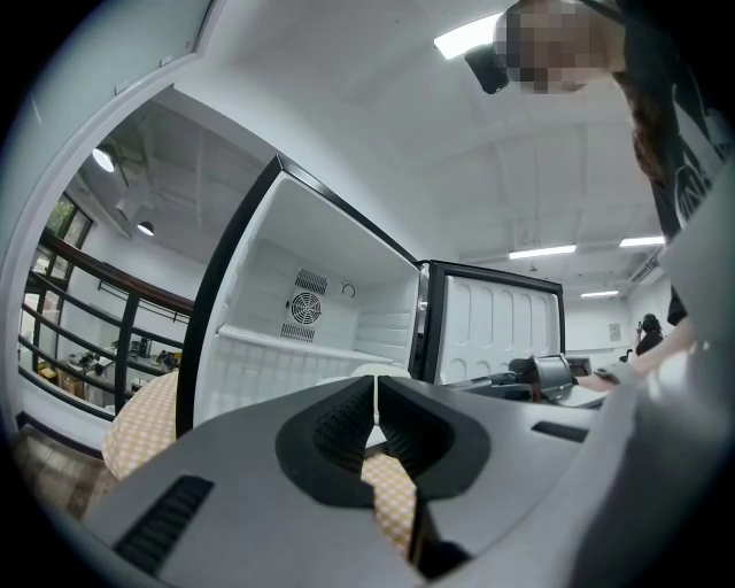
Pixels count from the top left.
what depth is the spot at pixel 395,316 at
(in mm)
437mm
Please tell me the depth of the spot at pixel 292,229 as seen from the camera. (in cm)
33.1cm
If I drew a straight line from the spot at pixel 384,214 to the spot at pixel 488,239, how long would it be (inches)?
109.8in
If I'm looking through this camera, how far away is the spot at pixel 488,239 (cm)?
327.2cm
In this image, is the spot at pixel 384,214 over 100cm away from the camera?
yes
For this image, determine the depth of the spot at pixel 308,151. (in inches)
46.4in
